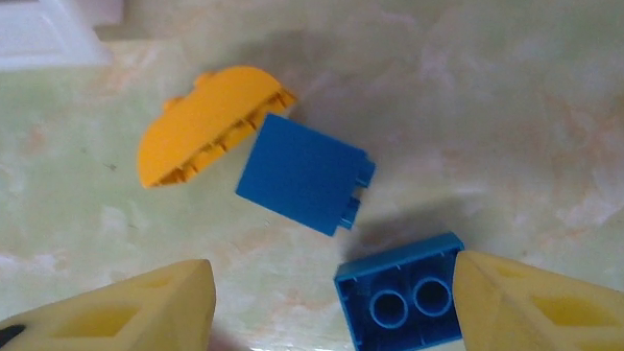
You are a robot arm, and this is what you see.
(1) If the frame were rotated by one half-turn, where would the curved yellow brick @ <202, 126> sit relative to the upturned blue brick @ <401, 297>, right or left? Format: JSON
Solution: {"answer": "right"}
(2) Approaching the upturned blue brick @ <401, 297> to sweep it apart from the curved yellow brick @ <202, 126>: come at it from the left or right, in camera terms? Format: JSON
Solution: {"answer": "left"}
